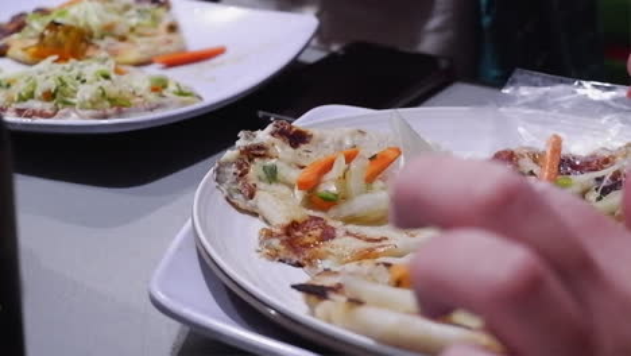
the carrot slice at pixel (188, 57) depth (from camera) (millimetres): 1012
more distant of the spot at (43, 223) / the spot at (167, 46): spot at (167, 46)
the spot at (231, 182) camera depth (millimetres): 734
